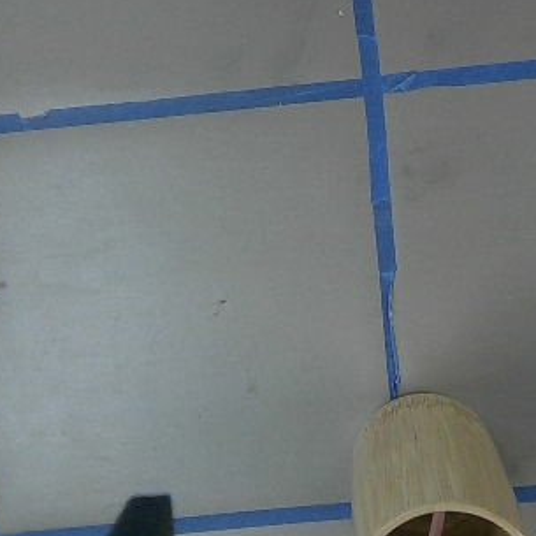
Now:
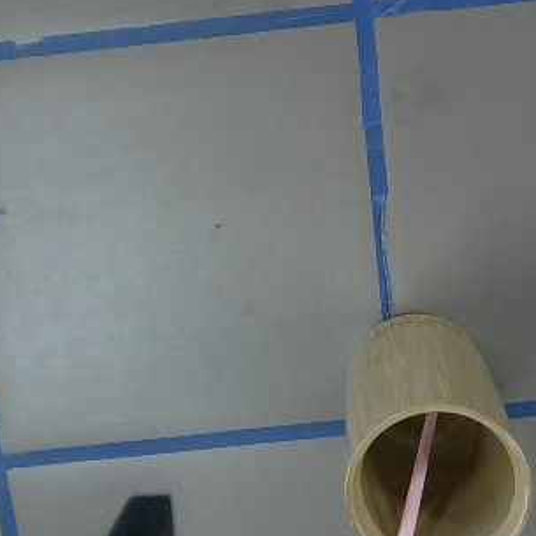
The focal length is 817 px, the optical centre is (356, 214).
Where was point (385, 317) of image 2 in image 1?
[392, 396]
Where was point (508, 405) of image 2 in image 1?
[519, 488]
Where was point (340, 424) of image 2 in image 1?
[344, 507]
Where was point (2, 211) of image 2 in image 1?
[2, 285]
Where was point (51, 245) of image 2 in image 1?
[52, 319]
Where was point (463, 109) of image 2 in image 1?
[473, 186]
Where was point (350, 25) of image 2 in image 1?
[359, 101]
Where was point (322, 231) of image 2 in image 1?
[329, 307]
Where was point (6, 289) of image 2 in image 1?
[4, 364]
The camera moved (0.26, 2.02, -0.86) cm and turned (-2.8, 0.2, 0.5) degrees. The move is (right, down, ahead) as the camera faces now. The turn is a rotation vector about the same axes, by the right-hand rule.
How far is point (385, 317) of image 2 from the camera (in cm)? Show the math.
Match in image 1: (392, 396)
Lens distortion: small
Without the rotation = (392, 396) rotated by (2.8, -0.2, -0.5) degrees = (390, 354)
Shift in y = 354 - 317 = 37 px
Pixels from centre = 354 - 214 = 140 px
Depth = (focal length * move down - pixels from centre * move ahead) / shift = (817 * 2.02 - 140 * (-0.86)) / 37 = (1650.34 - (-120.4)) / 37 = 1770.74 / 37 = 47.9 cm
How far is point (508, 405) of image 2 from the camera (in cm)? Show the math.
Match in image 1: (519, 488)
Lens distortion: small
Without the rotation = (519, 488) rotated by (2.8, -0.2, -0.5) degrees = (516, 443)
Shift in y = 443 - 405 = 38 px
Pixels from centre = 443 - 214 = 229 px
Depth = (focal length * move down - pixels from centre * move ahead) / shift = (817 * 2.02 - 229 * (-0.86)) / 38 = (1650.34 - (-196.94)) / 38 = 1847.28 / 38 = 48.6 cm
